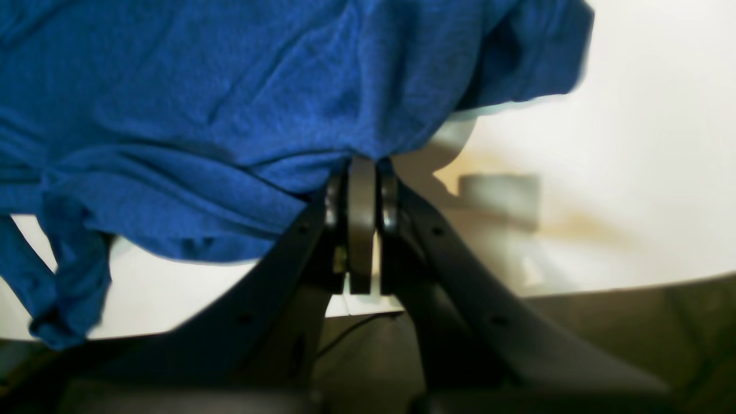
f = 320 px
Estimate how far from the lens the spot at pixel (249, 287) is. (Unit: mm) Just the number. 65
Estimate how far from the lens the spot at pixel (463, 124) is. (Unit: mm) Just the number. 163
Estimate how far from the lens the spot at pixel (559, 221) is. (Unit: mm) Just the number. 169
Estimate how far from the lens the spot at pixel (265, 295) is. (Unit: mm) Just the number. 63
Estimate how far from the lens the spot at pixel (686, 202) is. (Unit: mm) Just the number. 154
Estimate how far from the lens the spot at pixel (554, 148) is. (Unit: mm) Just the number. 157
